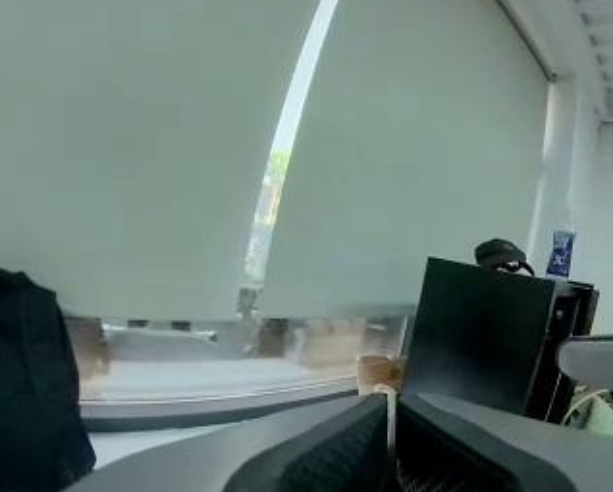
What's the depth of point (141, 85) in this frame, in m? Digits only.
0.611
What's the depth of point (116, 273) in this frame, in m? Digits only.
0.671
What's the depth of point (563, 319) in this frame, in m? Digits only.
0.639
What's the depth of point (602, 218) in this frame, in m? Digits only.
1.675
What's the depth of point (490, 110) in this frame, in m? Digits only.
1.176
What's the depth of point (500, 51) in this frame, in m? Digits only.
1.160
